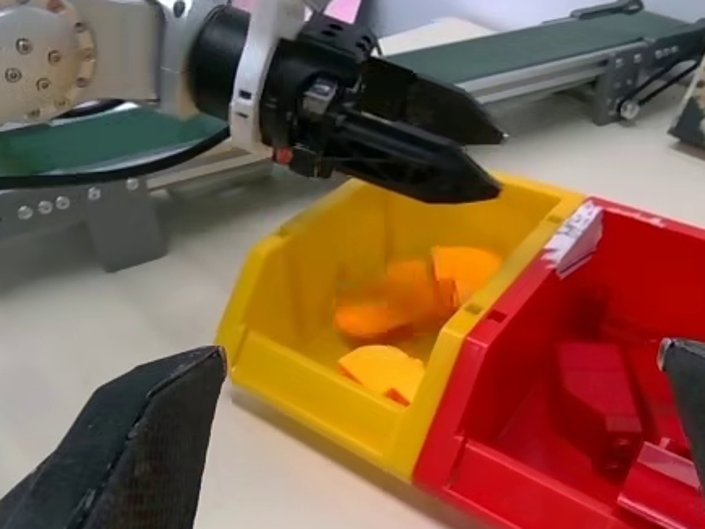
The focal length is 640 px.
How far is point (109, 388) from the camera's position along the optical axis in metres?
0.079

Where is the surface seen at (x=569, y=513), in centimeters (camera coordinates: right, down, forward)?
(8.2, 9.3, 23.1)

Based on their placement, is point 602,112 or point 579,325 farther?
point 602,112

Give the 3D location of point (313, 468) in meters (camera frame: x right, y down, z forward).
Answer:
(-0.019, 0.099, 0.307)

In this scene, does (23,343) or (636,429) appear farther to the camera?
(23,343)

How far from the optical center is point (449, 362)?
26.3 centimetres

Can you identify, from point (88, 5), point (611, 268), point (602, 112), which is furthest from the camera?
point (602, 112)

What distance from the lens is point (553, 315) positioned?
0.315 meters

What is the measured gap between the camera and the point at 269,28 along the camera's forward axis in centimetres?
26.8

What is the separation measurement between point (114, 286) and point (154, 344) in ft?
0.241

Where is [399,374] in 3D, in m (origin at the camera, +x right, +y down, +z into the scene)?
(0.023, 0.052, 0.304)

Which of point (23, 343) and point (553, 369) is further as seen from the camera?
point (23, 343)

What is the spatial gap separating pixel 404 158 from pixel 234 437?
0.166 m

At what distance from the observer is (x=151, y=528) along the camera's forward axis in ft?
0.232

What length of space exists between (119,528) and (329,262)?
302mm

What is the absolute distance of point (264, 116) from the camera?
282mm

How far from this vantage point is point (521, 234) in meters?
0.365

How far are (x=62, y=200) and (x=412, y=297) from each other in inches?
9.05

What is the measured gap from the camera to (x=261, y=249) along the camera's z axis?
0.322 m

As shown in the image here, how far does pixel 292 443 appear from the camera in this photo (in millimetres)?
319

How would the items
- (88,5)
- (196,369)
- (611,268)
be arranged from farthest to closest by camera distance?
(611,268) → (88,5) → (196,369)

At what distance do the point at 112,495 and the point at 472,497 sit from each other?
21.4cm
